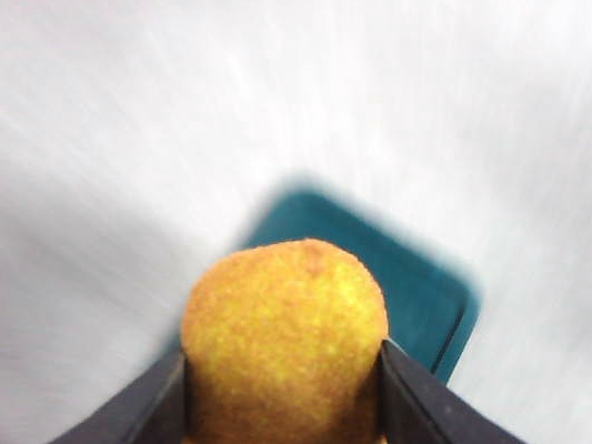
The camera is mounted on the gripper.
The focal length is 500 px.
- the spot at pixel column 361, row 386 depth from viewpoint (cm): 11
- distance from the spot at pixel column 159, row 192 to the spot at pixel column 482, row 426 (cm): 32
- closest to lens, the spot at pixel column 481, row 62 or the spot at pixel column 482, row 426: spot at pixel column 482, row 426
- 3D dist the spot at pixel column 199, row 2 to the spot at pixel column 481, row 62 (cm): 25
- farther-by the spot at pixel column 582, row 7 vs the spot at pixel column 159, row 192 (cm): 12
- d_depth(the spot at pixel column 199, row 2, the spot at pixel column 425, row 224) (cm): 7
